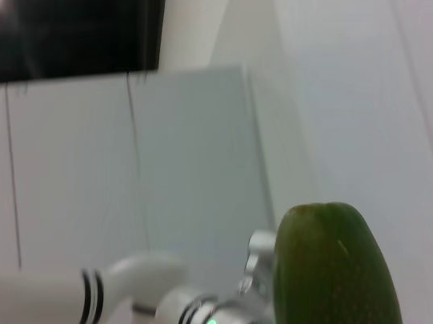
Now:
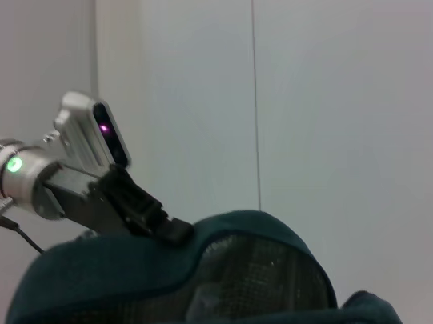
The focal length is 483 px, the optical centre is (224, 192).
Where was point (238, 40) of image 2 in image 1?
[420, 139]
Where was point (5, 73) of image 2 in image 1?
[191, 200]
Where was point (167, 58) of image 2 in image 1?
[340, 165]
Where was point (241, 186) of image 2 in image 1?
out of view
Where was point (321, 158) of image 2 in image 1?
out of view
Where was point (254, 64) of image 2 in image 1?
out of view
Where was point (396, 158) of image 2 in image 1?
out of view
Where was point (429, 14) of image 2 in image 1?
out of view
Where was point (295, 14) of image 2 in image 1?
out of view
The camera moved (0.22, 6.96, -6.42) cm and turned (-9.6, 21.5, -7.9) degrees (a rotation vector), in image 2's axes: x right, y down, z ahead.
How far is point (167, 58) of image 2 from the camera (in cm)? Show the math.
In image 1: (340, 165)
Lens distortion: small
With the camera's turn undone = (340, 165) rotated by (9.6, -21.5, 7.9) degrees = (165, 87)
Parallax in y = 87 - 58 = 29 px
Pixels from centre = 87 - 192 = -105 px
Depth = (focal length * move down - pixels from centre * move ahead) / parallax = (483 * 6.96 - (-105) * (-6.42)) / 29 = (3361.68 - 674.1) / 29 = 2687.58 / 29 = 92.7 cm
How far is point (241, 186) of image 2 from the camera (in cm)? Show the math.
In image 1: out of view, so can't triangulate
Depth by eye: about 76.0 cm
